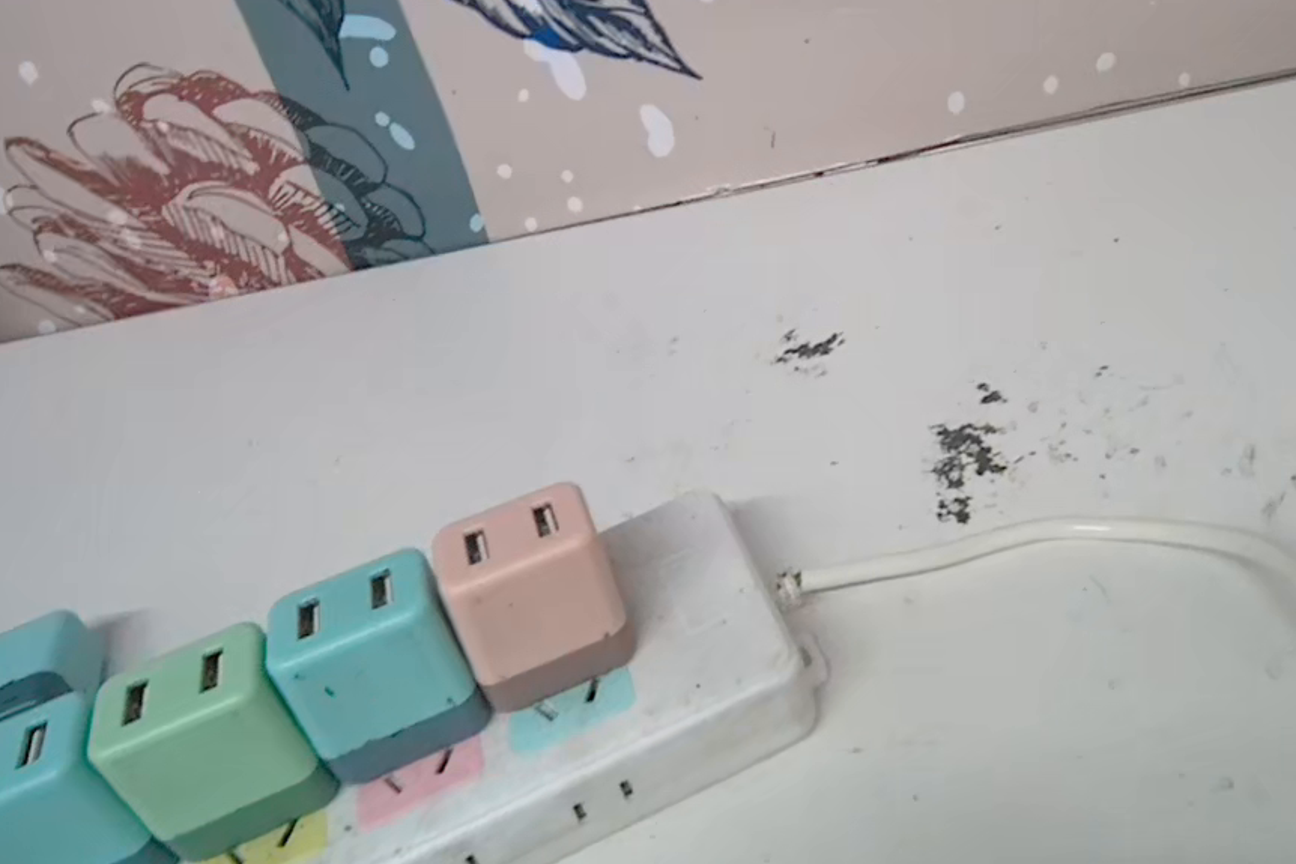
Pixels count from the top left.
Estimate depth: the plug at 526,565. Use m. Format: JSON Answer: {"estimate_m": 0.248}
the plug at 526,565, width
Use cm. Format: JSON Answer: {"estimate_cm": 4.1}
